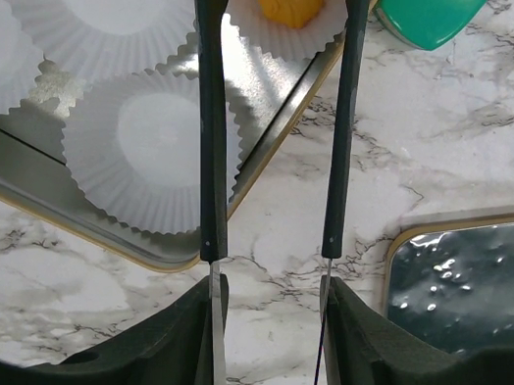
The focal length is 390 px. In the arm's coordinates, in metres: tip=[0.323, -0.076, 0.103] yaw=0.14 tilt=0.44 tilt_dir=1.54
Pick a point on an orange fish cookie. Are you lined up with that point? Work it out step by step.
Orange fish cookie: pixel (292, 11)
Spot straight below the gripper: (267, 204)
Offset right in the image ≈ 0.013 m
Offset up in the image ≈ 0.097 m
Image right, in the arm's axes = (cos(yaw), sin(yaw)) = (cos(0.14), sin(0.14)) = (0.990, 0.140)
Image up, in the arm's axes = (-sin(yaw), cos(yaw)) = (-0.140, 0.990)
Move = offset right × image right + offset up × image up = 0.013 × (0.990, 0.140) + 0.097 × (-0.140, 0.990) = (-0.001, 0.098) m
Target = tip + move = (0.323, -0.076) + (-0.001, 0.098) = (0.322, 0.022) m
Length of the move = √((-0.001)² + 0.098²) = 0.098 m
Lined up (within 0.02 m)? 0.098 ≥ 0.02, so no
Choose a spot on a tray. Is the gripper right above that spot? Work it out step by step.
Tray: pixel (20, 169)
Spot straight below the gripper: (267, 204)
Offset right in the image ≈ -0.116 m
Offset up in the image ≈ 0.032 m
Image right, in the arm's axes = (cos(yaw), sin(yaw)) = (cos(0.14), sin(0.14)) = (0.990, 0.140)
Image up, in the arm's axes = (-sin(yaw), cos(yaw)) = (-0.140, 0.990)
Move = offset right × image right + offset up × image up = -0.116 × (0.990, 0.140) + 0.032 × (-0.140, 0.990) = (-0.119, 0.015) m
Target = tip + move = (0.323, -0.076) + (-0.119, 0.015) = (0.204, -0.061) m
Length of the move = √((-0.119)² + 0.015²) = 0.120 m
Lined up (within 0.02 m)? 0.120 ≥ 0.02, so no
